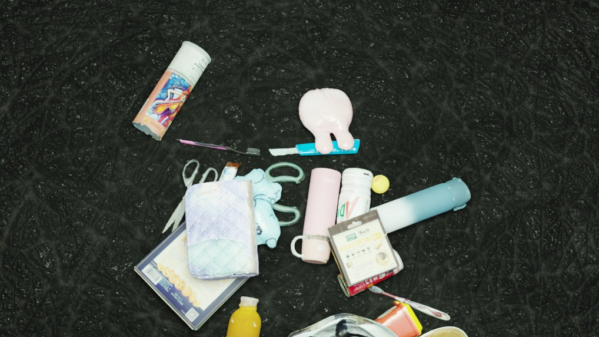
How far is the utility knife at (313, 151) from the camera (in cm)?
120.4
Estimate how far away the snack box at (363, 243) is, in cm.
109.4
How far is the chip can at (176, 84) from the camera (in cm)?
117.5
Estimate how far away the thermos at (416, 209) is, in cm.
117.5
